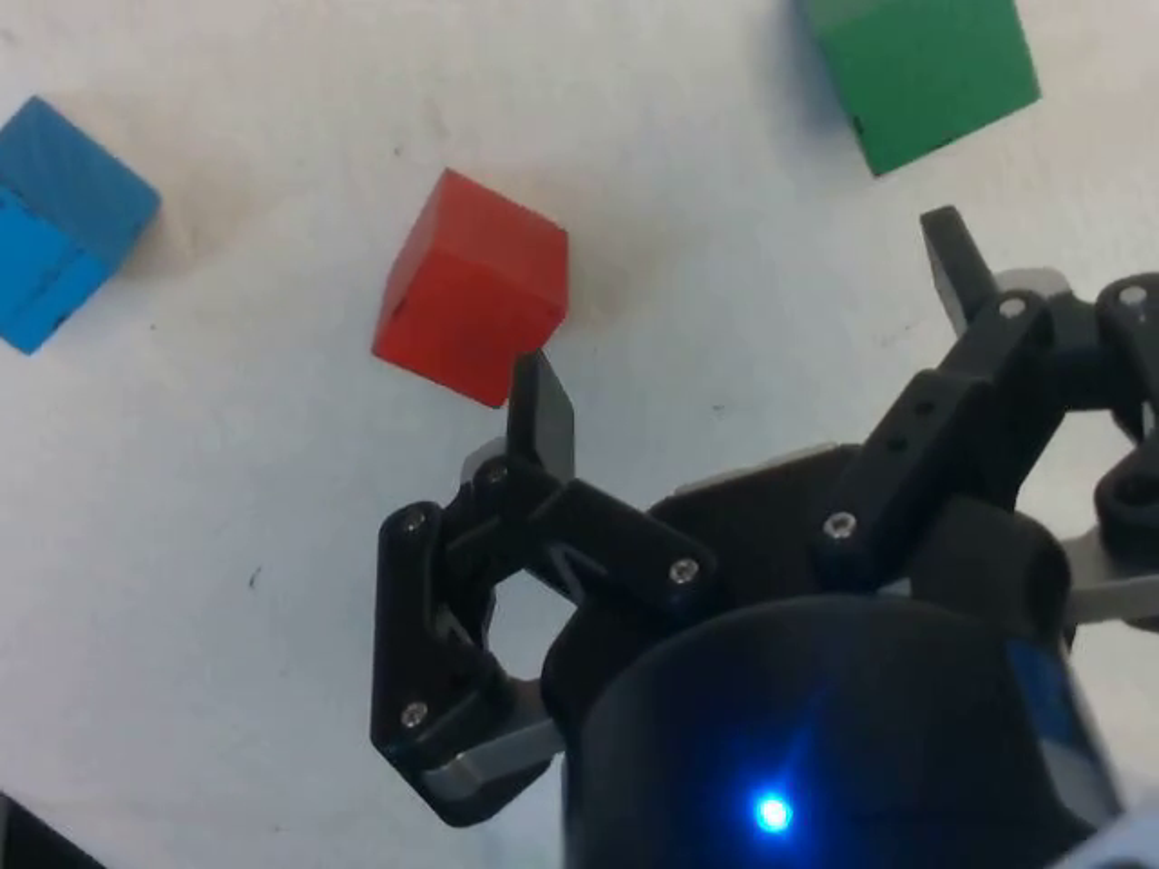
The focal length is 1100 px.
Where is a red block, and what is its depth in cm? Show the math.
Pixel: (477, 286)
Endpoints: (434, 381), (521, 206)
Span in pixels = sqrt((521 - 434)**2 + (381 - 206)**2) = 195 px
Actual span ~ 6.7 cm
Depth = focal length * actual span / span in pixels = 1100 * 6.7 / 195 = 37.8 cm
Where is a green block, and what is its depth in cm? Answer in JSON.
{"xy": [920, 71], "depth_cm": 30.1}
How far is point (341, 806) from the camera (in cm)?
63.2
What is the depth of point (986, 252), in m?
0.40
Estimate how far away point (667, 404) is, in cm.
44.0
